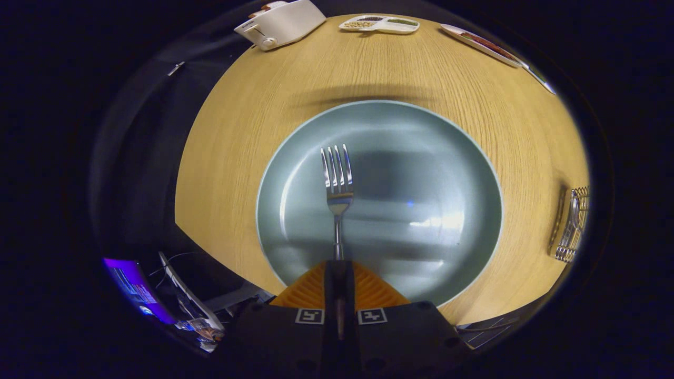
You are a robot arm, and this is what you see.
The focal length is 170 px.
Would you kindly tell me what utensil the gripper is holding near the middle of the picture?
A fork
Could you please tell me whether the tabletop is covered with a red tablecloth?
No, it isn't.
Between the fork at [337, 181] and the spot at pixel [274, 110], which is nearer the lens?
The fork at [337, 181]
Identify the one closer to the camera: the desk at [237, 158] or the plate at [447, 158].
The plate
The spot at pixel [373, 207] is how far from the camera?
0.146 m
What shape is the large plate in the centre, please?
Round
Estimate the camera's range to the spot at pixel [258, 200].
0.153 m
